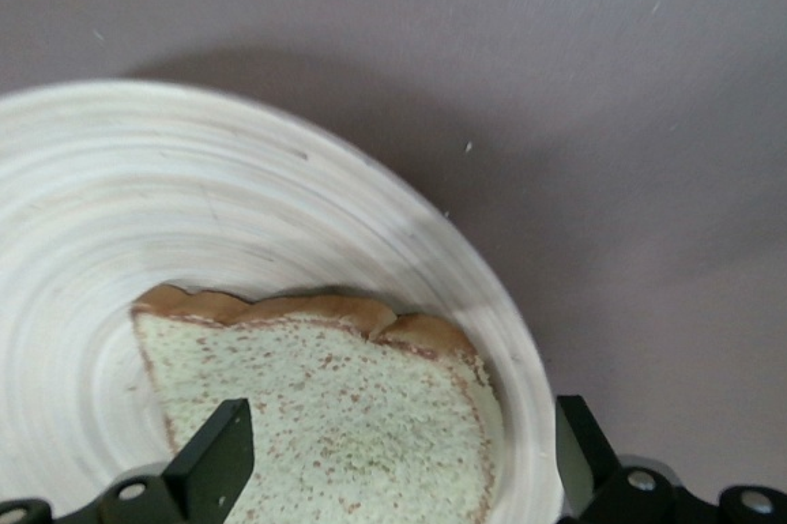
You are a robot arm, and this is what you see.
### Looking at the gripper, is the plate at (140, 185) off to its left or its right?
Left.

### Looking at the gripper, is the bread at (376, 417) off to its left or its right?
Left.

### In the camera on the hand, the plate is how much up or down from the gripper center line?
Up: 6.7 cm.

